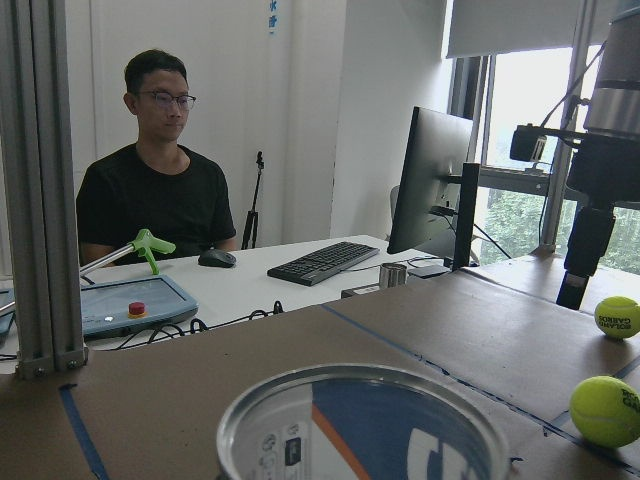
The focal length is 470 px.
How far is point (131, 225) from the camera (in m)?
1.267
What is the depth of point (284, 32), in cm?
233.6
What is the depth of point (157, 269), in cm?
118.2
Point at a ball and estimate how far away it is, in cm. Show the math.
Location: (603, 405)
Opposite edges: (604, 376), (604, 446)
Apparent size = 446 − 376 = 70 px
True size ≈ 6.7 cm
Distance from the camera = focal length × true size ÷ apparent size = 470 × 6.7 ÷ 70 = 45.0 cm
